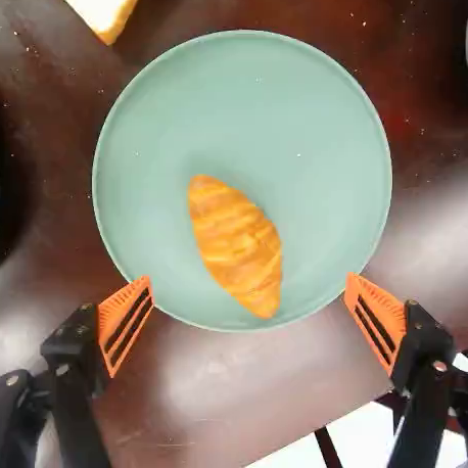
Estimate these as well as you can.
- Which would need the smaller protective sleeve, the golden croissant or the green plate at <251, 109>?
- the golden croissant
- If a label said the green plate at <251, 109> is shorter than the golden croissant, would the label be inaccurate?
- yes
